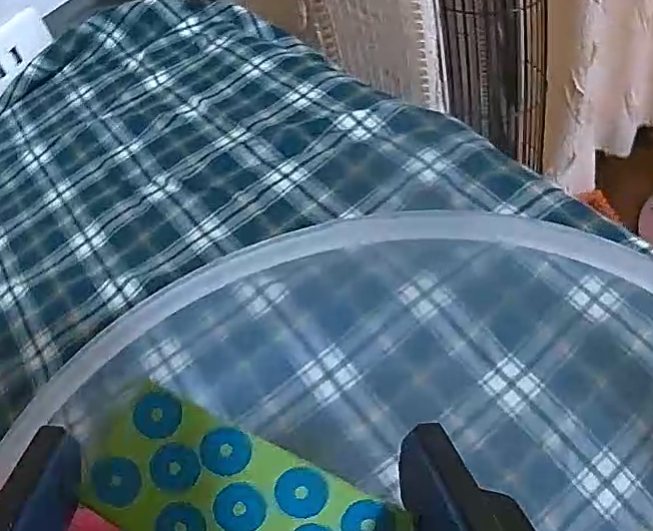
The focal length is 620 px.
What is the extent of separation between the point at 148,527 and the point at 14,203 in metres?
0.22

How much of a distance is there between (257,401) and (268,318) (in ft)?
0.09

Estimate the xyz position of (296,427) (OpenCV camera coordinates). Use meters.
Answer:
(-0.008, 0.046, 0.173)

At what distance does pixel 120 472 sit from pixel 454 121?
0.19m

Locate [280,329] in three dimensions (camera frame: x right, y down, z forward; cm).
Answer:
(-1.4, 2.0, 18.9)

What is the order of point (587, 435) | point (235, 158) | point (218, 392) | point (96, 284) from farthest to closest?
point (235, 158) → point (96, 284) → point (218, 392) → point (587, 435)

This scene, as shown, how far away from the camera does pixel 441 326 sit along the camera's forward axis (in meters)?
0.18

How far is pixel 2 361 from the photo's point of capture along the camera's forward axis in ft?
0.68

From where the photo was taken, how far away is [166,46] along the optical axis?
328 millimetres

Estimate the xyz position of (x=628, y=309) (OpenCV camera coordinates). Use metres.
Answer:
(0.090, 0.012, 0.168)

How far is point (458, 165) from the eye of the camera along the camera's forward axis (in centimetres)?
22.0

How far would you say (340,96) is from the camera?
261mm

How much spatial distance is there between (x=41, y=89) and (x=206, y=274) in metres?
0.24

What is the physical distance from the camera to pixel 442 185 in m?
0.21

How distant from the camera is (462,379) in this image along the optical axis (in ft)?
0.56

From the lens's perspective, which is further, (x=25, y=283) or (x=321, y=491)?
(x=25, y=283)

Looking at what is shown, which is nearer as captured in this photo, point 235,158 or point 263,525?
point 263,525

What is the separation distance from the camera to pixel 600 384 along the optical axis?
16.0cm

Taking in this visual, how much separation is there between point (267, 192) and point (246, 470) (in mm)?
143

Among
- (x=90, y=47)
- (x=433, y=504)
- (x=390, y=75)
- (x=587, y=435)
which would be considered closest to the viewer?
(x=433, y=504)

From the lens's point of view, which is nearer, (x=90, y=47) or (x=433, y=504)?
(x=433, y=504)

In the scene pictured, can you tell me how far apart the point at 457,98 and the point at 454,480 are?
0.50 meters

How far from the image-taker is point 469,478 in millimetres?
95
